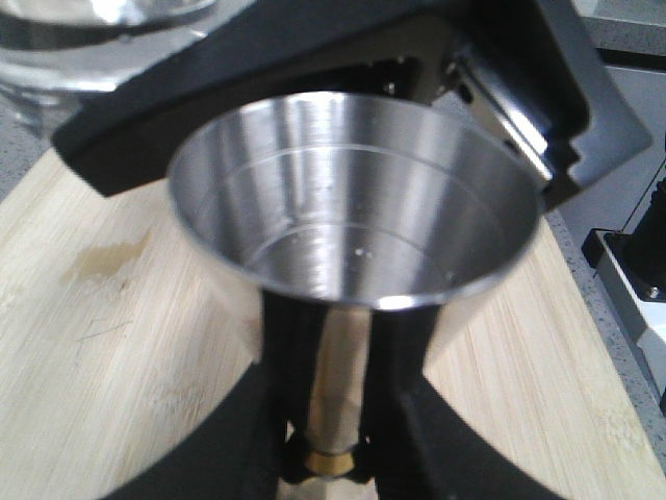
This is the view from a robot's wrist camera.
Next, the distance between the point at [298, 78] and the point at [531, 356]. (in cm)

I'd say 16.6 cm.

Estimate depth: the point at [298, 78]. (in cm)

About 9.0 cm from the camera.

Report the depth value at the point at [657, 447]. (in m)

0.199 m from the camera.

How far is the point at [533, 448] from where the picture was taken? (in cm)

It's roughly 17.8 cm from the lens.

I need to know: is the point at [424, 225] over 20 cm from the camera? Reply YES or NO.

NO.

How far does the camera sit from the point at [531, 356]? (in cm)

Depth: 20.9 cm.

